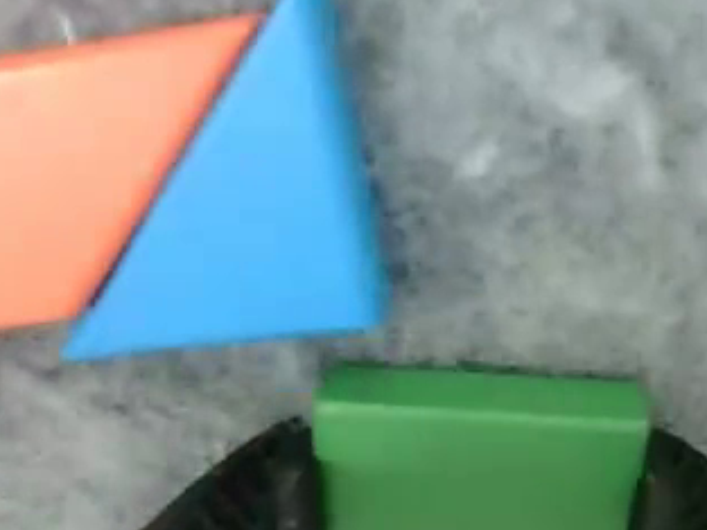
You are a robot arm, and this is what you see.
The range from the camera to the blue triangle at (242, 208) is 9.9 centimetres.
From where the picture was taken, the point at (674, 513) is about 10.0 centimetres away.
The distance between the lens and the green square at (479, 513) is 10.9 centimetres.
